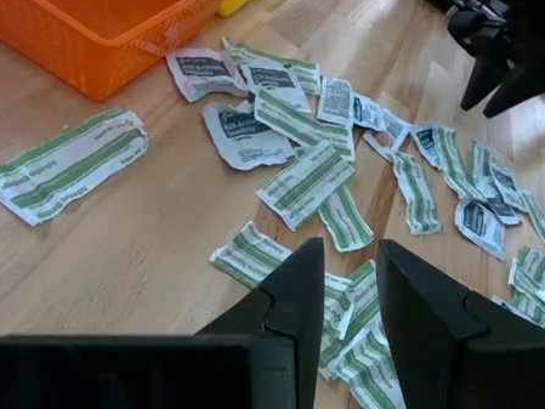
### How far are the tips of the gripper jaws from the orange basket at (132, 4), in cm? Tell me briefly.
Roughly 27.5cm.

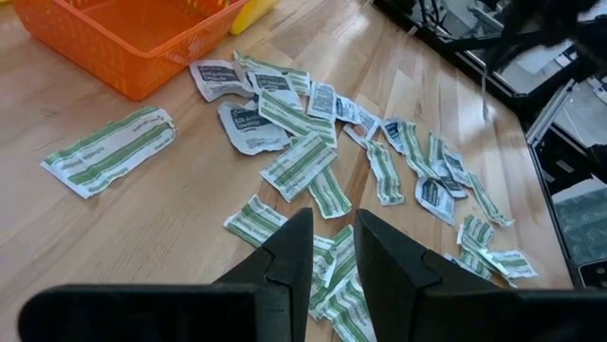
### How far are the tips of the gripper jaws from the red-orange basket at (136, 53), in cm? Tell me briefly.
Roughly 15.9cm.

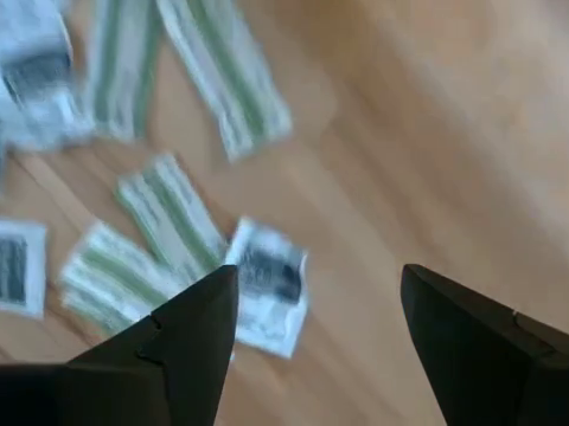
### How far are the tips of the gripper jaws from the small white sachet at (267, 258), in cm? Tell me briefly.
Roughly 8.0cm.

